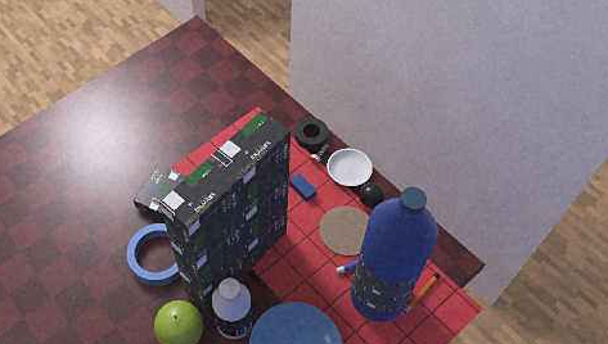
[request] Which object, the box at column 230, row 208 or the surface at column 256, row 274, has more distance to the camera?
[reply] The surface at column 256, row 274
[request] distance from the surface at column 230, row 245 to the surface at column 256, row 274? (in mm)
[reply] About 154 mm
[request] how far apart the surface at column 297, row 343 and the bowl at column 350, row 167
(in mm)
[reply] About 332 mm
[request] Depth estimate for the surface at column 347, row 208, please. (in mm)
[reply] About 1132 mm
